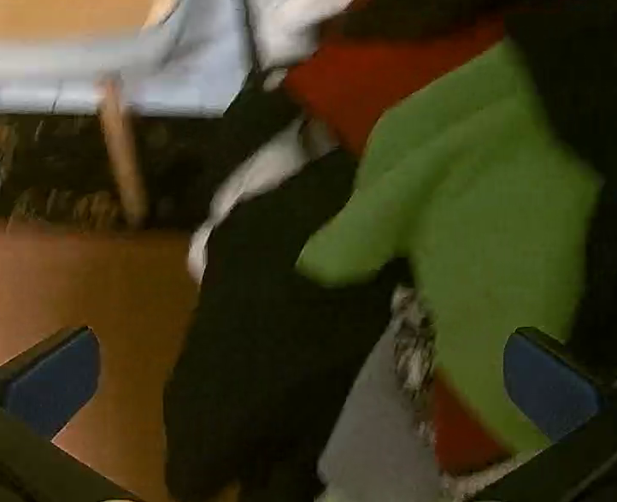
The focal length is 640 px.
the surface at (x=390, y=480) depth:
35 cm
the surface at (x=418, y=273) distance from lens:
34 cm
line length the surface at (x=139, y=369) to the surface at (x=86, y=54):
48 cm
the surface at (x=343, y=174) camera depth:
42 cm
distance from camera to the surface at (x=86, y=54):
67 cm
